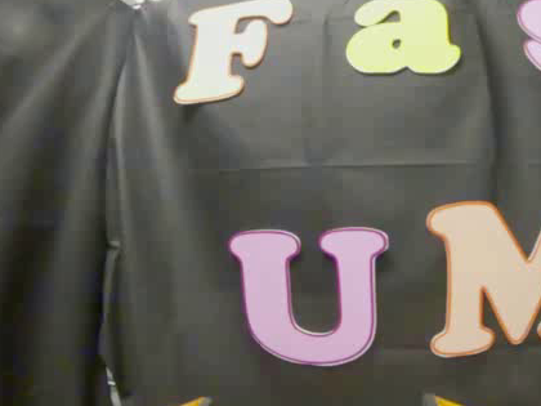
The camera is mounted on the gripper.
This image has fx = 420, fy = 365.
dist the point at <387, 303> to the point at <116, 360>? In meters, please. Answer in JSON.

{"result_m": 0.642}

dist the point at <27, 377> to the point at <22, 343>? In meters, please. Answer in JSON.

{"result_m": 0.080}

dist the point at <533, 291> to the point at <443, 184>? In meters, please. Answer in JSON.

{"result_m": 0.284}

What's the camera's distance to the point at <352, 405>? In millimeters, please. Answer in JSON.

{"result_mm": 720}

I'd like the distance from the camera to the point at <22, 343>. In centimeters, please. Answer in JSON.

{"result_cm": 70.4}

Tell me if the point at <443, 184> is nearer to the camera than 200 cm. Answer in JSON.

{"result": true}

